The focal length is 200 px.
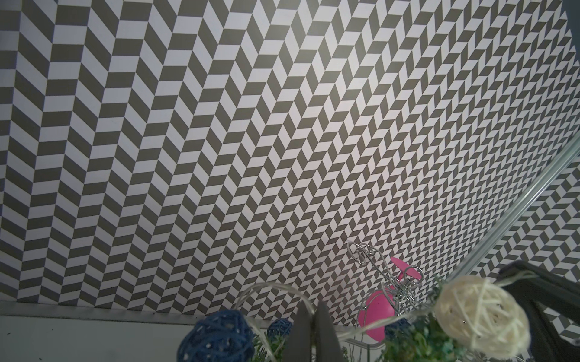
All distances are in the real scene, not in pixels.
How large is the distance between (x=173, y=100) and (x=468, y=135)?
61.3 cm

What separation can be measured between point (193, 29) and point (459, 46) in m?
0.456

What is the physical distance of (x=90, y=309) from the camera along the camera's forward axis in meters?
0.376

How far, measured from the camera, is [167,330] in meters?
0.423

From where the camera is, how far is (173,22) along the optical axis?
25.3cm

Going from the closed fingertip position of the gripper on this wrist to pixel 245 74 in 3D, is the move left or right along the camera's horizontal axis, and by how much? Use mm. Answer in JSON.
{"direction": "left", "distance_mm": 77}

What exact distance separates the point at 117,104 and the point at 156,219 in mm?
176

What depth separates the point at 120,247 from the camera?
35.1 cm

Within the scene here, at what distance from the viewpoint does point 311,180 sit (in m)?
0.415

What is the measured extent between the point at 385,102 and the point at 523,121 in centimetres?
42.2

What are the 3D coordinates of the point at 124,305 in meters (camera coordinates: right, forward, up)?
(-0.340, 0.398, -0.223)

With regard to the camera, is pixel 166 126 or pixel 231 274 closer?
pixel 166 126

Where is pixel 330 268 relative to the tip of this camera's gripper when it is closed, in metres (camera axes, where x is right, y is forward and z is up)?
(0.089, 0.448, -0.160)

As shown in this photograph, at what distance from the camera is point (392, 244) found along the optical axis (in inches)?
22.98

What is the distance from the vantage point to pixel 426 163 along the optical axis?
1.583ft

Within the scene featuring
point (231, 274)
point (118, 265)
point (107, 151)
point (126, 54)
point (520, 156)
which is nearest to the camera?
point (126, 54)

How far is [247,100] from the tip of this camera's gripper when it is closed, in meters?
0.292

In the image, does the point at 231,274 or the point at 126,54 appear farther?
the point at 231,274

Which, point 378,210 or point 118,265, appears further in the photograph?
point 378,210

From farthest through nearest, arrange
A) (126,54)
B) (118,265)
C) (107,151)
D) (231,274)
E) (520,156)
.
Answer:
(520,156), (231,274), (118,265), (107,151), (126,54)

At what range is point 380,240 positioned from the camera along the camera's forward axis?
558 millimetres

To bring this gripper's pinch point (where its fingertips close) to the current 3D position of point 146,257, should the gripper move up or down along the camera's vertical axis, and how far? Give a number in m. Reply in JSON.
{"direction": "down", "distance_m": 0.075}

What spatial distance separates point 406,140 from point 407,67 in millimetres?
136

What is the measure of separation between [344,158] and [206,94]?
26.8 centimetres

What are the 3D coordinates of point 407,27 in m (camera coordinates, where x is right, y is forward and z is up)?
(0.184, 0.337, 0.246)

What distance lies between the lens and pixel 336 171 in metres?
0.423

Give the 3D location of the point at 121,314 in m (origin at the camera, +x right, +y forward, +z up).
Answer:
(-0.346, 0.398, -0.239)
